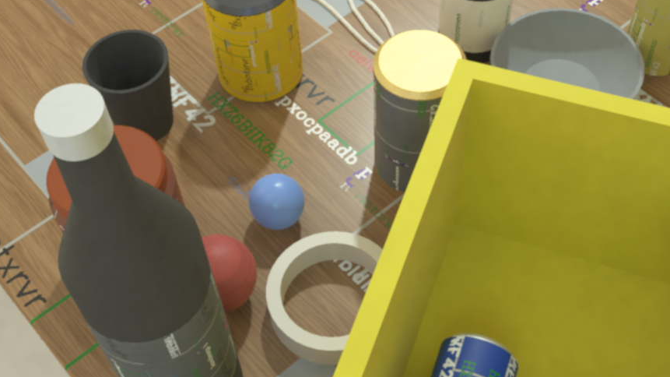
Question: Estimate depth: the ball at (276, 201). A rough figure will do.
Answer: roughly 0.69 m

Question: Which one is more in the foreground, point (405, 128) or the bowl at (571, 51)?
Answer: point (405, 128)

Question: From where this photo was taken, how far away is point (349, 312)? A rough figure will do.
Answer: roughly 0.67 m

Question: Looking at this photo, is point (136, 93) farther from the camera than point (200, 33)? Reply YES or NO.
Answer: NO

